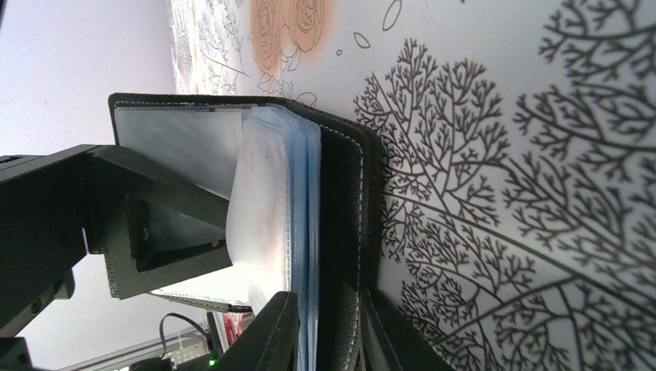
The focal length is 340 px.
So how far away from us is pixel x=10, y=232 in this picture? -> About 10.2 centimetres
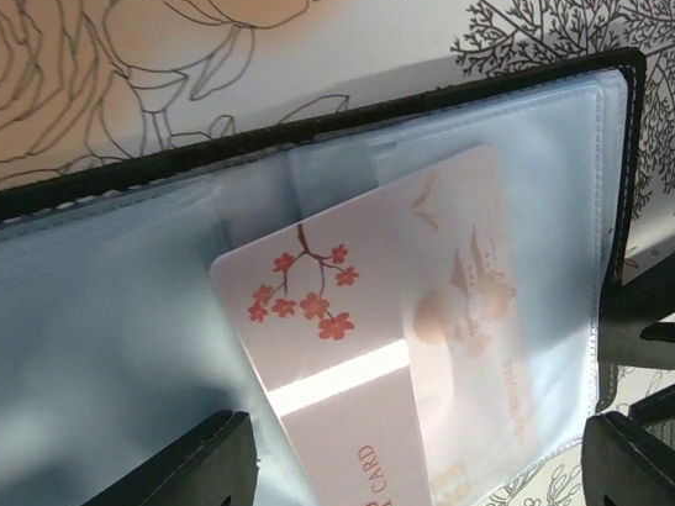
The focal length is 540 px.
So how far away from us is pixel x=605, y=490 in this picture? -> About 8.4 centimetres
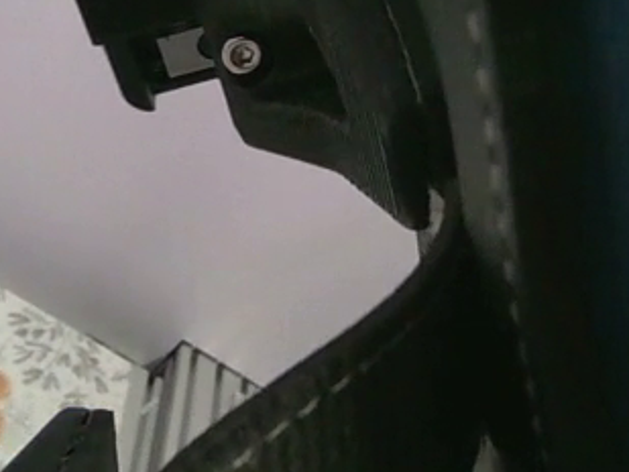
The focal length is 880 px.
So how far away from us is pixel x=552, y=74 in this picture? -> About 4.3 centimetres
